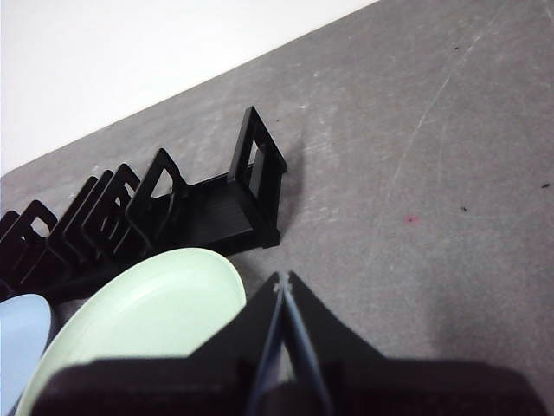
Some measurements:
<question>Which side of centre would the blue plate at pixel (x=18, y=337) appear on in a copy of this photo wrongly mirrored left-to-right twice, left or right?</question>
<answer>left</answer>
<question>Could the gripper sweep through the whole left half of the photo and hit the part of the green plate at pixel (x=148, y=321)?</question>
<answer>yes</answer>
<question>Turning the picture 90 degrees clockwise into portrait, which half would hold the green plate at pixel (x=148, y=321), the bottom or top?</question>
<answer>top</answer>
